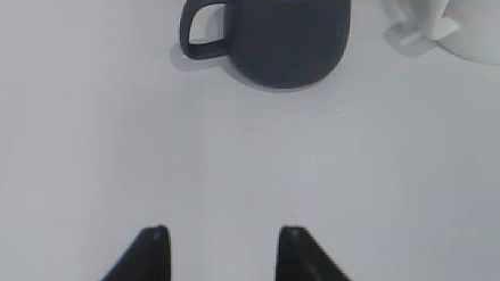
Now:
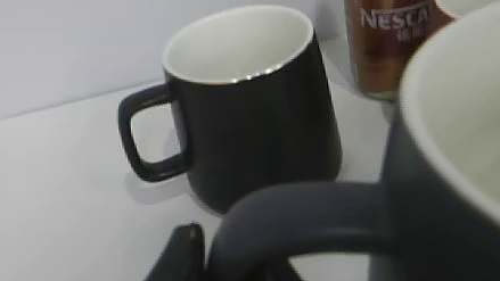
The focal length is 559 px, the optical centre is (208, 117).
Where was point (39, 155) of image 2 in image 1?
out of view
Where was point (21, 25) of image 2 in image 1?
out of view
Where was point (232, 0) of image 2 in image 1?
out of view
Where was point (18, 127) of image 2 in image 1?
out of view
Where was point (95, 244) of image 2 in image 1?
out of view
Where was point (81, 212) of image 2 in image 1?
out of view
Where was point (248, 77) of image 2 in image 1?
out of view
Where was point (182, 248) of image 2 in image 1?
on the gripper
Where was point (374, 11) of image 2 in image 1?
out of view
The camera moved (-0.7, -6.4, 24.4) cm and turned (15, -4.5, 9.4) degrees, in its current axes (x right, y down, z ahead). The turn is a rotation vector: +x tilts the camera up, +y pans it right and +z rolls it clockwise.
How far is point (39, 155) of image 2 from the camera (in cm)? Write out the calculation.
In image 1: out of view, so can't triangulate
Depth ≈ 39.9 cm
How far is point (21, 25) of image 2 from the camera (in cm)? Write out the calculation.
In image 1: out of view, so can't triangulate
Depth ≈ 41.8 cm
